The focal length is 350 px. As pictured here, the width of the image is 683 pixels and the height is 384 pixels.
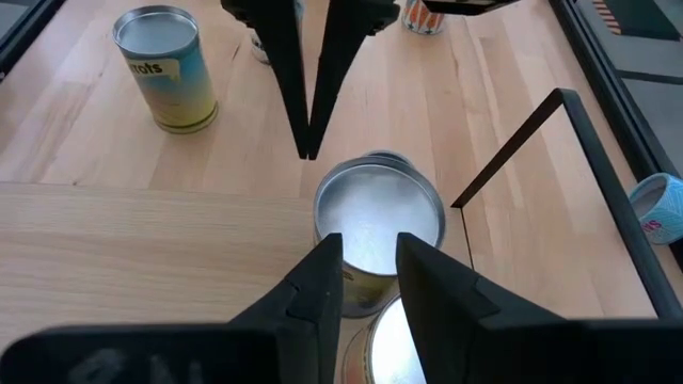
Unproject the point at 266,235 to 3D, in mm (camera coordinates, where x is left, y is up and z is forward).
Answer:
(56, -34, 263)

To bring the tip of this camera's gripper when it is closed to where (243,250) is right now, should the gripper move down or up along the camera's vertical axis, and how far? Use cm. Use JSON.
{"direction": "down", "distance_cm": 2.6}

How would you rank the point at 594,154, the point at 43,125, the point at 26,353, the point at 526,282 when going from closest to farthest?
1. the point at 26,353
2. the point at 594,154
3. the point at 526,282
4. the point at 43,125

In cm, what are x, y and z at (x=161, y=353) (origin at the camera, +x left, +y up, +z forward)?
(1.8, -1.6, 3.4)

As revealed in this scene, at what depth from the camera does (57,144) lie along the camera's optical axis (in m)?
0.334

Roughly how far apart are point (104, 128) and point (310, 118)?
0.282 m

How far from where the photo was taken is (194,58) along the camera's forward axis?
30.3cm

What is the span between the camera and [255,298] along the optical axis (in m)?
0.238

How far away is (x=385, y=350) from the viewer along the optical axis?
138 millimetres

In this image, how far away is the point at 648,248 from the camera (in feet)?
0.440

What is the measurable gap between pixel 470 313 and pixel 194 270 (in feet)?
0.736

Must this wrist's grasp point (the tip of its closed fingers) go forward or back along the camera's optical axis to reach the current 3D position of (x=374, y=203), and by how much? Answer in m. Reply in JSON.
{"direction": "forward", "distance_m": 0.068}

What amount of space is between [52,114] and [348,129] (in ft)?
1.004

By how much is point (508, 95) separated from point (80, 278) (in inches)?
18.99

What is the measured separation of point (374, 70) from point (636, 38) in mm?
2594

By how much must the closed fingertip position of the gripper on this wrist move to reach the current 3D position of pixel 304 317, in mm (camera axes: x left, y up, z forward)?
(16, -3, -52)

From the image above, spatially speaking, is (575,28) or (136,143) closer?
(136,143)

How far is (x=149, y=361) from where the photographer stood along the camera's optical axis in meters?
0.035

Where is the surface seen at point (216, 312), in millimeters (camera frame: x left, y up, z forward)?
(83, -81, 230)

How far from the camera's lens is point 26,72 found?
377 mm

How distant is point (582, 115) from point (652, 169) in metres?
0.315

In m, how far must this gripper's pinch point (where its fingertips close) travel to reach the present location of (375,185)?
0.076

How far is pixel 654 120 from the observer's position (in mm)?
1763

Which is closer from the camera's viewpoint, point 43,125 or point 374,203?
point 374,203

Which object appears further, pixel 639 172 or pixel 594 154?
pixel 639 172

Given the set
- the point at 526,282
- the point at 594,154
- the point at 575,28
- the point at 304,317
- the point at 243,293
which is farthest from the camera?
the point at 575,28

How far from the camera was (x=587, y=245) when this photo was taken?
1.121 feet
